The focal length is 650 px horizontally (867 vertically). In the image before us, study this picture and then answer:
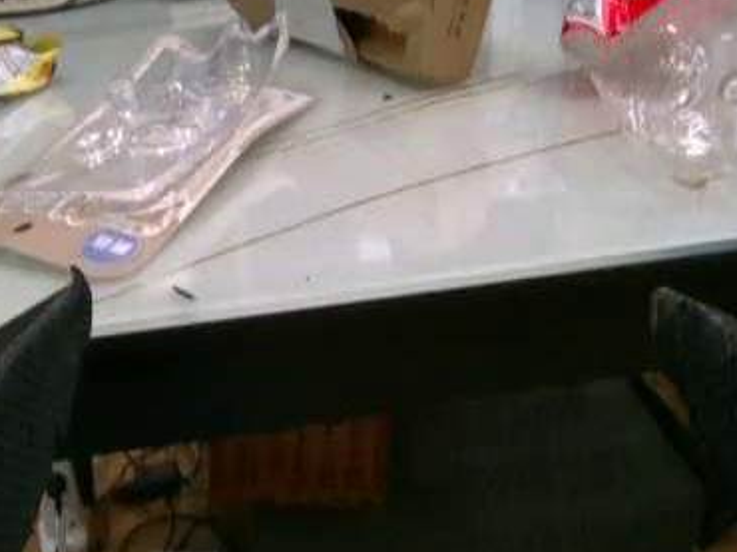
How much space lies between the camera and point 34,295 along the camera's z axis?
0.213 meters

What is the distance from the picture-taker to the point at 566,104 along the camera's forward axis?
343mm

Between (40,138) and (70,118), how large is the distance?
26 millimetres

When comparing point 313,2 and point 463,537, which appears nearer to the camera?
point 313,2

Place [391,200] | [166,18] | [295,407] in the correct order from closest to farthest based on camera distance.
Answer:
[295,407] → [391,200] → [166,18]

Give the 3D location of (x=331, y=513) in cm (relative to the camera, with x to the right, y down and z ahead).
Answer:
(-6.4, 30.3, 109.7)

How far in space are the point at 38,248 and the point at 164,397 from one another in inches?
2.64

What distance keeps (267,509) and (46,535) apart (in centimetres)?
44.5

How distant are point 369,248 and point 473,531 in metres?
0.930

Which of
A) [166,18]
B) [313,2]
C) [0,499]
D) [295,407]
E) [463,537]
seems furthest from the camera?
[463,537]

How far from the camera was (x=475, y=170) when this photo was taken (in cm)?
28.1

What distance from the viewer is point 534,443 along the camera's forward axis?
1.237m

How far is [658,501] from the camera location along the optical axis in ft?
3.712

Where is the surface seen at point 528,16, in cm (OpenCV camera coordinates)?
(12.0, -14.7, 50.1)

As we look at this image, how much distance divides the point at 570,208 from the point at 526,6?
1.059ft

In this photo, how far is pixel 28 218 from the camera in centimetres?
24.2

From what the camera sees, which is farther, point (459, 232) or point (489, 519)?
point (489, 519)

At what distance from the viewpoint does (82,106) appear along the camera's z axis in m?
0.379

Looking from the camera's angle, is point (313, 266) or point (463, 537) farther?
point (463, 537)

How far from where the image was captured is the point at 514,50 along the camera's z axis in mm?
428

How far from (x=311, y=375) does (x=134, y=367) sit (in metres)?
0.059

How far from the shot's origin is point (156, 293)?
211 millimetres

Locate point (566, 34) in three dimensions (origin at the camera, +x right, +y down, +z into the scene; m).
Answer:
(0.101, -0.093, 0.344)
